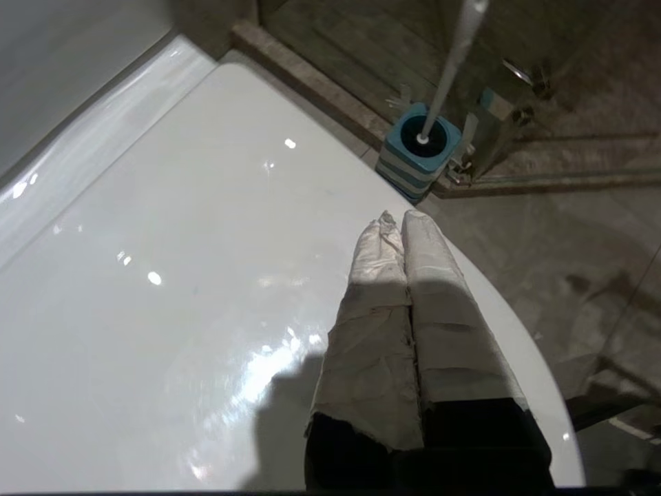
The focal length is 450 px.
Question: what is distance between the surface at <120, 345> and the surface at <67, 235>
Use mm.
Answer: 105

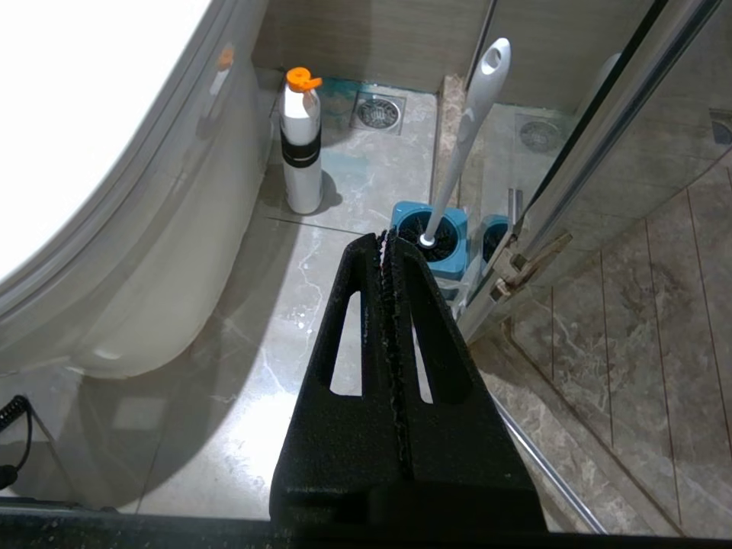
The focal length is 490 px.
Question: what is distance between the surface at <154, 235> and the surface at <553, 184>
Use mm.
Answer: 311

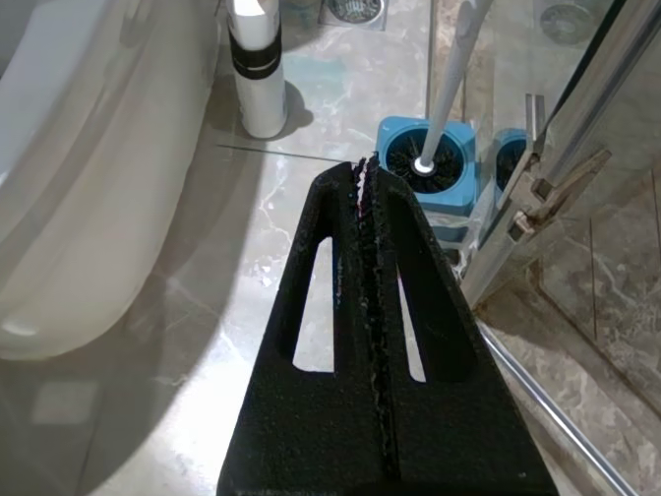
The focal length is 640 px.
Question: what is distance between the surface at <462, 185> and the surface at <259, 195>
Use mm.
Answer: 248

